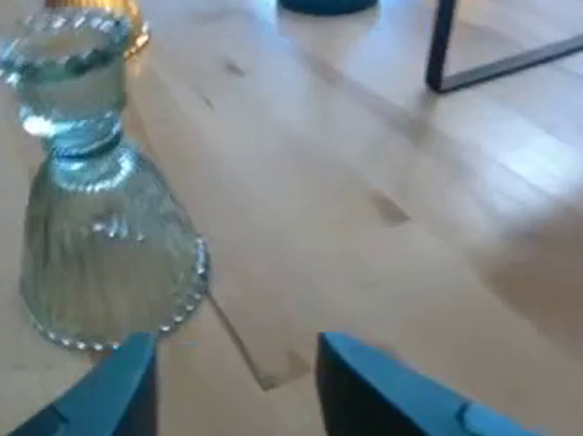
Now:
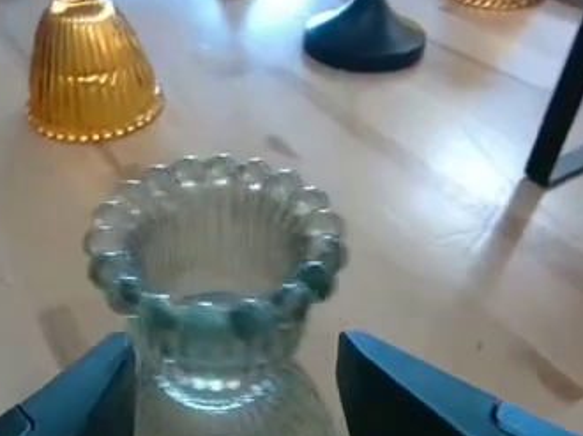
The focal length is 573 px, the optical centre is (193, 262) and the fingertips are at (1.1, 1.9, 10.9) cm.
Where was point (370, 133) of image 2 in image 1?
[313, 60]
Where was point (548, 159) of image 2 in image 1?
[440, 70]
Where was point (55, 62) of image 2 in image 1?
[59, 3]
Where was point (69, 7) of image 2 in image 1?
out of view
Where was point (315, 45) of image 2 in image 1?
out of view
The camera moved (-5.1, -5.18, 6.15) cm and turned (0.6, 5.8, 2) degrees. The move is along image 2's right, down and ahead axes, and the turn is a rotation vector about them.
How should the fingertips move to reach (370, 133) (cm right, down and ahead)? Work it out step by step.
In image 1: (313, 60)
Lens distortion: small
Corrected for the turn = (313, 60) rotated by (-0.6, -5.8, -2) degrees = (246, 67)
Disparity in x = 246 − 370 = -124 px
Pixels from centre = 246 − 193 = 53 px
Depth = (focal length × move right − pixels from centre × move ahead) / disparity = (573 × (-5.1) − 53 × 6.15) / (-124) = (-2922.3 − 325.95) / (-124) = -3248.25 / (-124) = 26.2 cm
Right of the camera = (x − centre x) × depth / focal length = (370 − 193) × 26.2 / 573 = 8.1 cm
Down from the camera = (y − centre y) × depth / focal length = (133 − 262) × 26.2 / 573 = -5.9 cm
Offset = (right, down, depth) − fingertips = (8.1, -5.9, 26.2) − (1.1, 1.9, 10.9) = (7.0, -7.8, 15.3) cm
Would closing now pinch that exact spot? no
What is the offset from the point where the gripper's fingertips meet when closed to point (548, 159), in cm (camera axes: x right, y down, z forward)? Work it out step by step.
In image 1: (440, 70)
Lens distortion: small
Corrected for the turn = (440, 70) rotated by (-0.6, -5.8, -2) degrees = (367, 76)
Disparity in x = 367 − 548 = -181 px
Pixels from centre = 367 − 193 = 174 px
Depth = (focal length × move right − pixels from centre × move ahead) / disparity = (573 × (-5.1) − 174 × 6.15) / (-181) = (-2922.3 − 1070.1) / (-181) = -3992.4 / (-181) = 22.1 cm
Right of the camera ≈ 13.9 cm
Down from the camera ≈ -4.0 cm
Offset = (right, down, depth) − fingertips = (13.9, -4.0, 22.1) − (1.1, 1.9, 10.9) = (12.8, -5.9, 11.2) cm
Would closing now pinch that exact spot? no
